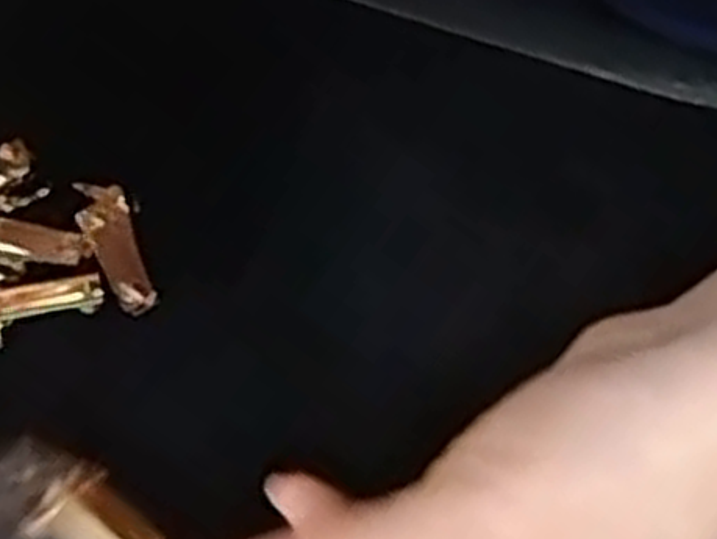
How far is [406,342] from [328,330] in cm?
2.2

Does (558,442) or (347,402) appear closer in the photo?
(558,442)

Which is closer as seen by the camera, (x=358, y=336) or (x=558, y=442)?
(x=558, y=442)

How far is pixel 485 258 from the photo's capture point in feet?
1.063

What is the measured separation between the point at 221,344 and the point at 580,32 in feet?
0.435

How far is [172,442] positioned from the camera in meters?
0.323

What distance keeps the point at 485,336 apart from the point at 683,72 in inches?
3.65

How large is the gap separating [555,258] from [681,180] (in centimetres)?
4.1

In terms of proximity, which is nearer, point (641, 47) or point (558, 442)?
point (558, 442)

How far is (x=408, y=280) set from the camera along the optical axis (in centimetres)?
32.7

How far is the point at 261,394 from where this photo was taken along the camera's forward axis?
32.6cm

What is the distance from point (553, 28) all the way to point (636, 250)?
69 mm

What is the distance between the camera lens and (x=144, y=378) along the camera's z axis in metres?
0.326

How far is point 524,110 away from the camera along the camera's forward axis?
0.329 meters

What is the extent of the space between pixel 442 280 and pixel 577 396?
3.80 inches

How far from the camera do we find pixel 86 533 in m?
0.267

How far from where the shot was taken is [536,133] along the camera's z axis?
32.7 cm

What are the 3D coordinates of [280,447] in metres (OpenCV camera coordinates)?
(-0.020, 0.047, 0.322)

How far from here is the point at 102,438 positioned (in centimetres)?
32.2

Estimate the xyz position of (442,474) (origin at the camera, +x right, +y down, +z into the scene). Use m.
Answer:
(0.016, 0.039, 0.233)

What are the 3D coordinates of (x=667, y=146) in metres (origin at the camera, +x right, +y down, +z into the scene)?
(0.084, -0.033, 0.321)
